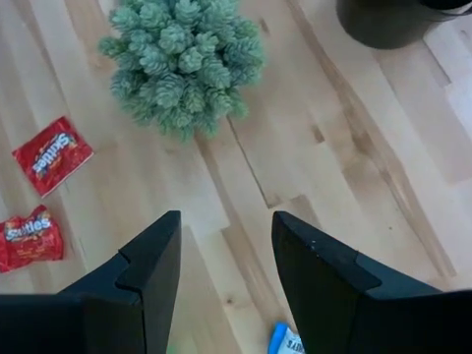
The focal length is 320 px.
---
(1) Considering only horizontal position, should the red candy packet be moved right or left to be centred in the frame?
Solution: right
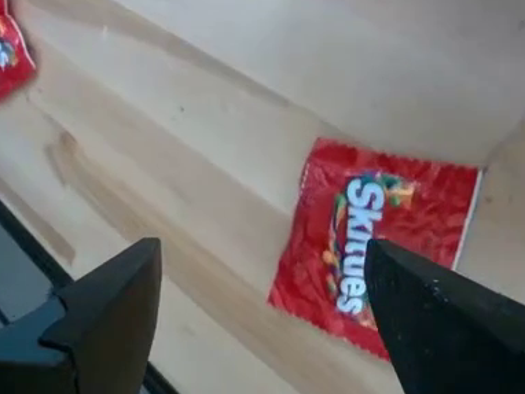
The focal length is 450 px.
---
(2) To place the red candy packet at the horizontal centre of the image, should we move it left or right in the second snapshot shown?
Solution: right
